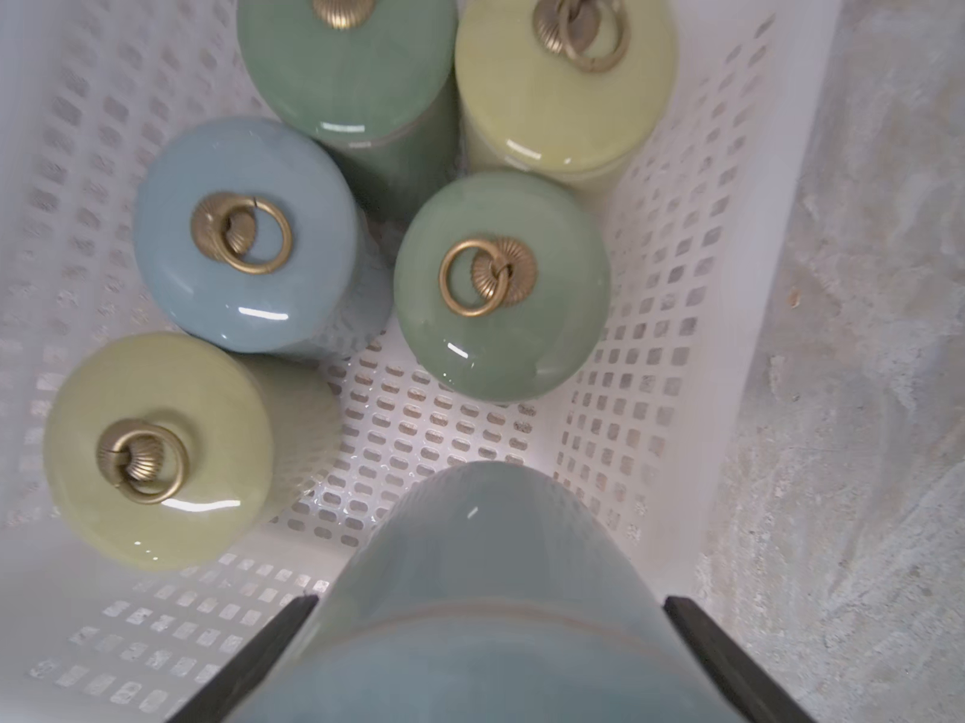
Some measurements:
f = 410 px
Prompt: If x increases rightward in the image, is the image x of the green canister seen at column 503, row 264 minus the image x of the blue canister seen at column 262, row 267 positive or negative?
Response: positive

Prompt: If a tool sweeps the blue canister seen at column 262, row 267 rightward in the camera image, does the blue canister seen at column 262, row 267 get closer to the green canister seen at column 503, row 264?
Response: yes

Prompt: Which half of the picture would contain the part of the white basket seen at column 61, row 636, left or right, after a flip that keeps the left and right edges where they are?
Response: left

